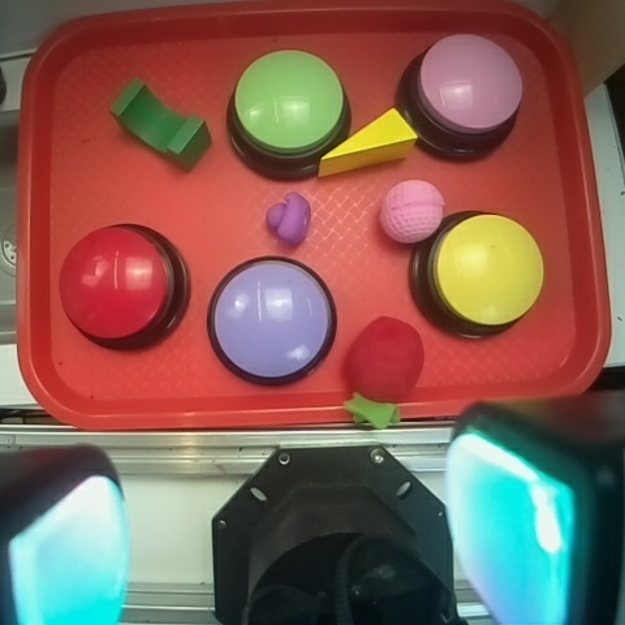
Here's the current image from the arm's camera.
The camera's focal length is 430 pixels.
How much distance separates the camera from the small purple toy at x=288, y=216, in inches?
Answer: 10.8 inches
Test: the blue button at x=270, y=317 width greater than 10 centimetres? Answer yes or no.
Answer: No
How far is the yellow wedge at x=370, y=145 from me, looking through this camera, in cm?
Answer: 27.6 centimetres
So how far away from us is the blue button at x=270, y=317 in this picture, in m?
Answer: 0.265 metres
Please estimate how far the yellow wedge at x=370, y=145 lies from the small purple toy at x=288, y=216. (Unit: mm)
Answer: 71 millimetres
